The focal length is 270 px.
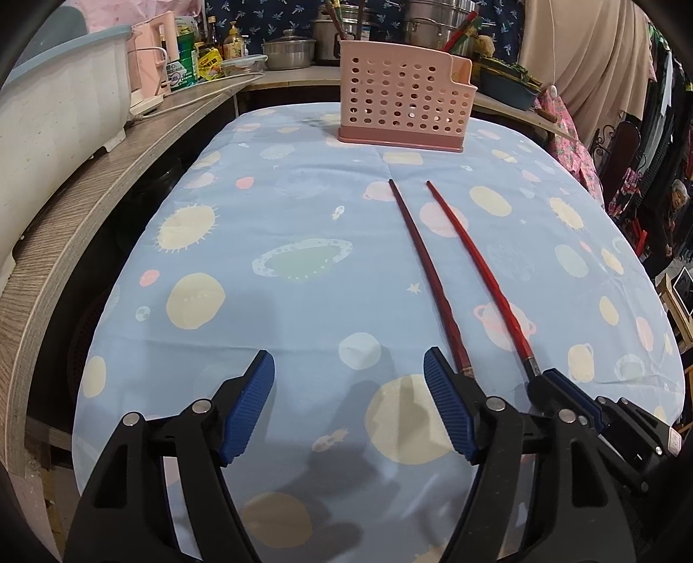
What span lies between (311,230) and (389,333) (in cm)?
10.6

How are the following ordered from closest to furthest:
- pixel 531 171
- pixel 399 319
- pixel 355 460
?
pixel 355 460
pixel 399 319
pixel 531 171

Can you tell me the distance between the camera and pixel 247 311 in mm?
165

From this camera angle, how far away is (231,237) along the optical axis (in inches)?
8.14

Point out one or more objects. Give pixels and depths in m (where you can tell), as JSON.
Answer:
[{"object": "pink kettle", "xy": [151, 60]}, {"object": "wooden counter", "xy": [87, 208]}, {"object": "blue planet-print tablecloth", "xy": [302, 208], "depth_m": 0.231}, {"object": "pink perforated utensil basket", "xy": [402, 103], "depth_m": 0.283}, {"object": "white tub", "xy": [52, 129]}, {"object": "bright red chopstick", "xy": [481, 269], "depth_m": 0.194}]

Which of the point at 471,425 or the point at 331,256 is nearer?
the point at 471,425

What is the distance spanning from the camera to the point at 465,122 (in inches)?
11.98

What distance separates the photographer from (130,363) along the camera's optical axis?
0.433 feet

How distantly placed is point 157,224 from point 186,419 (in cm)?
23.4

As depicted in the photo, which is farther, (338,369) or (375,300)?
(375,300)

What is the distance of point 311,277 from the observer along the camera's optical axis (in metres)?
0.185

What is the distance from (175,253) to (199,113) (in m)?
0.255

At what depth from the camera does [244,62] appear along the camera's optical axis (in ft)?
1.795

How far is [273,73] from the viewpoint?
2.047 ft

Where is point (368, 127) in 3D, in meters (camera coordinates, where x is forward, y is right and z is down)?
(0.315, 0.028, -0.205)

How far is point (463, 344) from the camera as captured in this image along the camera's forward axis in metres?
0.154

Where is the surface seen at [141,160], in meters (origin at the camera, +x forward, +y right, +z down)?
(0.190, -0.211, -0.124)

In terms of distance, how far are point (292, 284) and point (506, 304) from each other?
158mm
